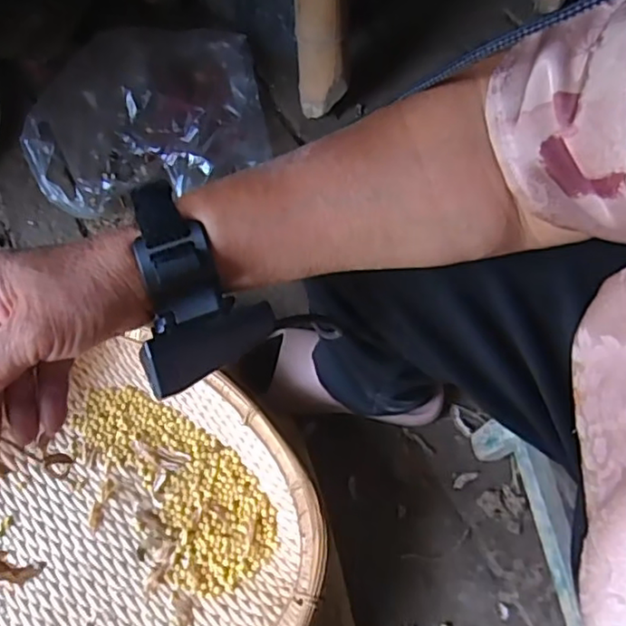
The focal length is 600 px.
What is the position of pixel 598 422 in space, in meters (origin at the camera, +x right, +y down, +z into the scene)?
(0.110, 0.040, 0.270)

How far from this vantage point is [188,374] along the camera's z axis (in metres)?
0.303

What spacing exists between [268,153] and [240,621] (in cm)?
61.4

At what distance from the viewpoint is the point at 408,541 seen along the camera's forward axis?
72.3 centimetres

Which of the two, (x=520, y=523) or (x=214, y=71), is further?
(x=214, y=71)

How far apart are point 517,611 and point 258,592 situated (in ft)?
0.880

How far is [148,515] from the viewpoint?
68.7cm

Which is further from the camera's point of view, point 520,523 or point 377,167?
point 520,523

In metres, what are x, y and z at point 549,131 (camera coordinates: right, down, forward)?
(0.099, -0.080, 0.268)

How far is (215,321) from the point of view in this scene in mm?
308

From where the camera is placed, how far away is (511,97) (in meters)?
0.283

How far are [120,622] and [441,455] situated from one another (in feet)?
1.297

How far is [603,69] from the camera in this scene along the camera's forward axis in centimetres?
23.7

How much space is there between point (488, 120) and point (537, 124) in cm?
3.3

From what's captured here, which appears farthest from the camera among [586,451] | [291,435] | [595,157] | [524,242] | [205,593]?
[291,435]

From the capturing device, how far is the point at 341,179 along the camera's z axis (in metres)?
0.294

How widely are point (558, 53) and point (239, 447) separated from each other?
556mm

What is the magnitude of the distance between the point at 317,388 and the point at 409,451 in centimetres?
13.3

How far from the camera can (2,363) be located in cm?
26.3

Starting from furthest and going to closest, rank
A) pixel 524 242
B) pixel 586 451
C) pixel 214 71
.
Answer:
pixel 214 71 → pixel 524 242 → pixel 586 451

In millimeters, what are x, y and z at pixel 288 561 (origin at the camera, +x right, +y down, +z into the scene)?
(-33, 249, 668)

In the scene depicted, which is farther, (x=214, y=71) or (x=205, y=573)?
(x=214, y=71)

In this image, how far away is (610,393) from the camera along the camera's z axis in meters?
0.265
